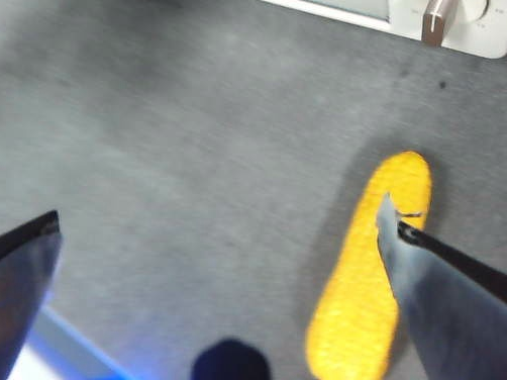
What is the two-direction offset between the gripper axis and the corn at pixel (368, 279), in inches? Count right and up as positive. [3.1, -3.5]
Tell me the distance from the viewpoint to the corn at pixel (368, 279). Give it in inches. 9.7
